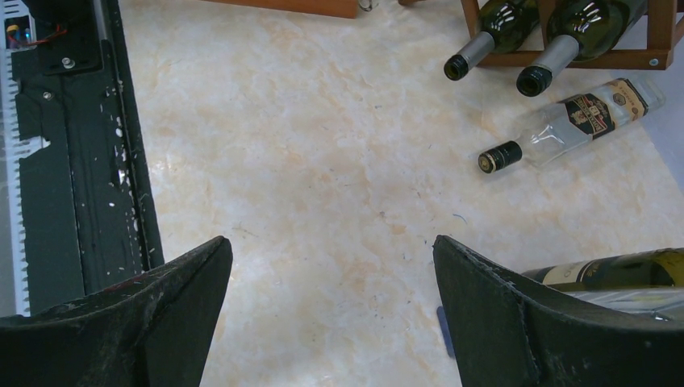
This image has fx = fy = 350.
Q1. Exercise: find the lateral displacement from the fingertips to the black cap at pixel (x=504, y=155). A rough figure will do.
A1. 21 cm right

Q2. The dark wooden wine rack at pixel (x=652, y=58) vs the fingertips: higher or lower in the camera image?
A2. higher

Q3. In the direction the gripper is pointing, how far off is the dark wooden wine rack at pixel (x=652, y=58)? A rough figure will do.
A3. 26 cm

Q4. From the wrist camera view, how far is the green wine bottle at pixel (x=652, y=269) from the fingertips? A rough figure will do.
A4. 27 cm

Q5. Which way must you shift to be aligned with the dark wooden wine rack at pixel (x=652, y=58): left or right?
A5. right

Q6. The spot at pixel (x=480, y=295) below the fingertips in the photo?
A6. yes

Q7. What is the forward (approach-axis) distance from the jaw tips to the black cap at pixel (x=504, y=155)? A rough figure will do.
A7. 24 cm

